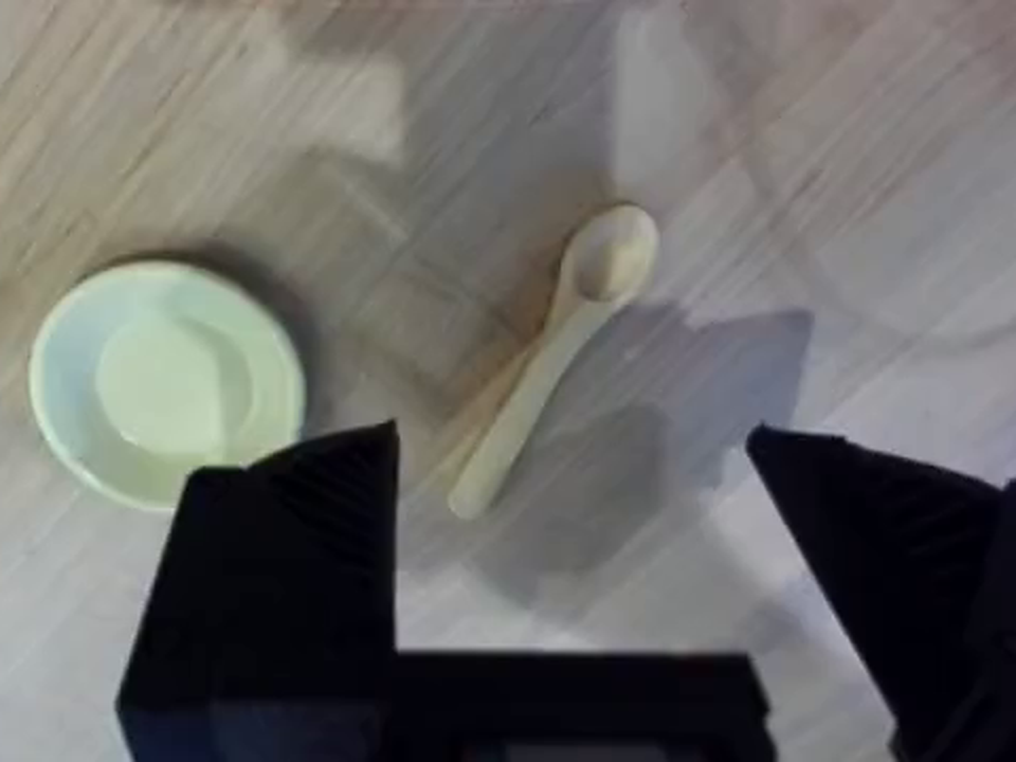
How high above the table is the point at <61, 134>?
roughly 0 mm

